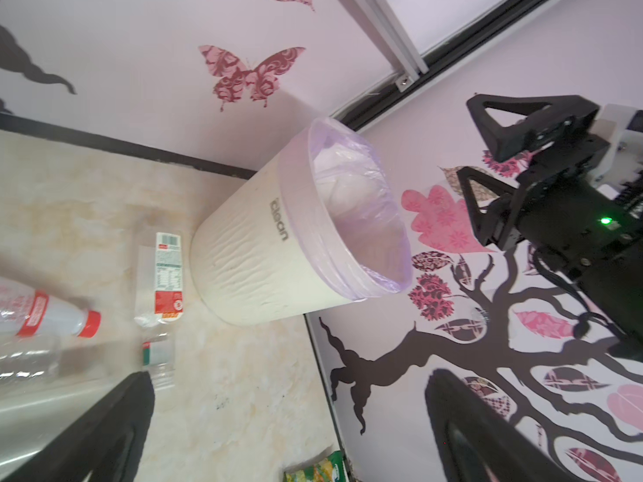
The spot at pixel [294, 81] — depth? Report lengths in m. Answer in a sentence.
Measured from the camera, the spot at pixel [294, 81] is 0.546 m away.

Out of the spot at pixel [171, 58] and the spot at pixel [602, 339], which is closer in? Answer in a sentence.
Comparing the spot at pixel [171, 58] with the spot at pixel [602, 339], the nearer to the camera is the spot at pixel [171, 58].

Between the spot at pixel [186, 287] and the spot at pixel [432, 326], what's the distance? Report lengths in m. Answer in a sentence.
The estimated distance from the spot at pixel [432, 326] to the spot at pixel [186, 287] is 0.475 m.

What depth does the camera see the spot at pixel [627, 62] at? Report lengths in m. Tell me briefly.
The spot at pixel [627, 62] sits 0.474 m from the camera.

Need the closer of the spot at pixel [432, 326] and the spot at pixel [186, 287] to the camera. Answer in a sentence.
Out of the spot at pixel [432, 326] and the spot at pixel [186, 287], closest to the camera is the spot at pixel [186, 287].

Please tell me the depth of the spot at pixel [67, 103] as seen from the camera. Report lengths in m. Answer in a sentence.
Relative to the camera, the spot at pixel [67, 103] sits at a depth of 0.385 m.

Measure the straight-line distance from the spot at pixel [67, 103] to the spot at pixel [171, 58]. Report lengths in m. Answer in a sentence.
Measured in 3D, the distance from the spot at pixel [67, 103] to the spot at pixel [171, 58] is 0.169 m.

